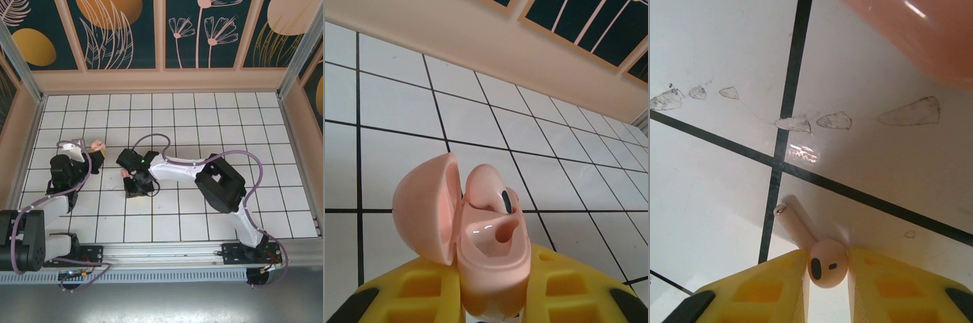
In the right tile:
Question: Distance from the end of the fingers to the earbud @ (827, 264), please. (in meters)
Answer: 0.004

